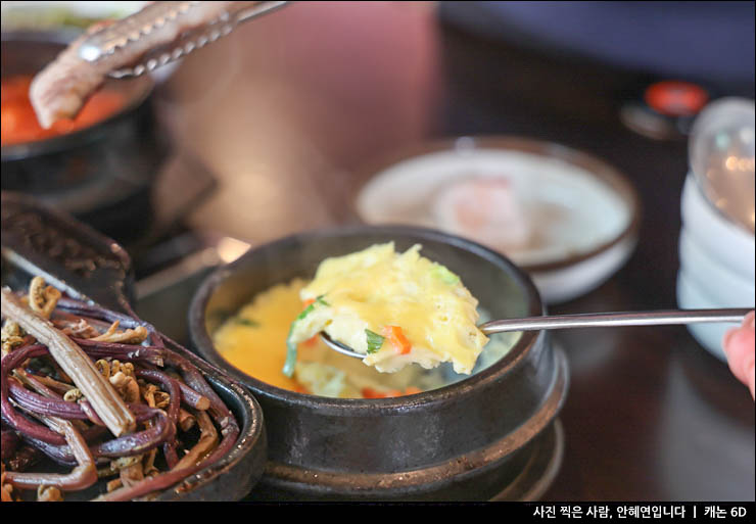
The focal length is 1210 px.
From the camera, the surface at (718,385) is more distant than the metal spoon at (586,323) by 5 inches.
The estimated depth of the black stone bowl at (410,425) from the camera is 16 inches.
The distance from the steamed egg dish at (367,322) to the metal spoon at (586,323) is 3 inches.
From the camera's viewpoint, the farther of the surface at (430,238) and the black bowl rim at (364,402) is the surface at (430,238).
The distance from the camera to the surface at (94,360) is 16 inches.
